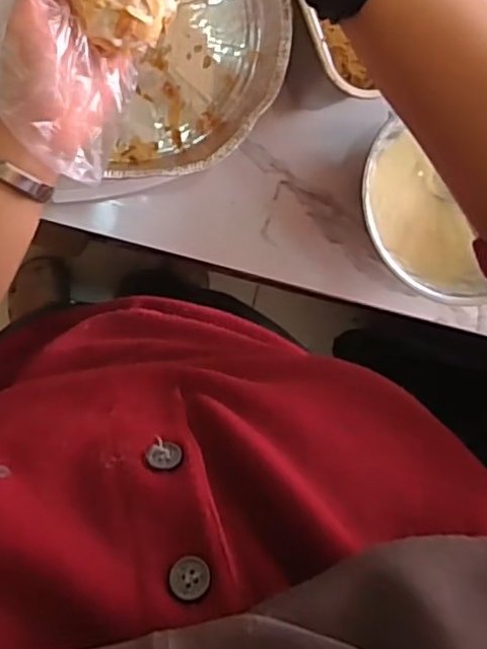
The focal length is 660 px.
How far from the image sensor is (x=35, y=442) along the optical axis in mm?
253

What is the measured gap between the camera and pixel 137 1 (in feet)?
1.11

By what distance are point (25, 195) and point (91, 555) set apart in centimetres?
21.4

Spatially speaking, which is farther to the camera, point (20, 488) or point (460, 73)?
point (460, 73)

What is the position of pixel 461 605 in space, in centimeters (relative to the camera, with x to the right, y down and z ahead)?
(5.7, 7.3, 20.0)

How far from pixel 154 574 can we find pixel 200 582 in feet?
0.05

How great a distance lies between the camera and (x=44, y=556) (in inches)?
8.65

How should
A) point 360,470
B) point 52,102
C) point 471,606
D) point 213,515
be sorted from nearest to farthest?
point 471,606 < point 213,515 < point 360,470 < point 52,102

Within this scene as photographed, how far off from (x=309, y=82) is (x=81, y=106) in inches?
8.43

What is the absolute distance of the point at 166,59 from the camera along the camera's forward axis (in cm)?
44.8

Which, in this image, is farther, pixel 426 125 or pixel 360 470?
pixel 426 125

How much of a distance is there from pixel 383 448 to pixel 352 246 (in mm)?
291

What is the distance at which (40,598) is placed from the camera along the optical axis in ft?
0.70

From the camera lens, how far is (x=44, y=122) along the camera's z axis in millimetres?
325

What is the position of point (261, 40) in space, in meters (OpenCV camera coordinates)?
(0.014, -0.207, 0.456)

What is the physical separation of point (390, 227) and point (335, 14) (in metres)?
0.30

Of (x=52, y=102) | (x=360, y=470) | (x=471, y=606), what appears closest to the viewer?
(x=471, y=606)

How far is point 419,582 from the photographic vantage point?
0.666 feet

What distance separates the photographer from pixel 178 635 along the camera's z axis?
0.631 feet

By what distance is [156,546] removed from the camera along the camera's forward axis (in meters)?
0.23

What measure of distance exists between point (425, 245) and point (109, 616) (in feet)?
1.32

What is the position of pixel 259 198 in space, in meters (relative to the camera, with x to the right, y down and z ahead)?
(0.012, -0.101, 0.517)

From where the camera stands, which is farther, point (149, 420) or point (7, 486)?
point (149, 420)
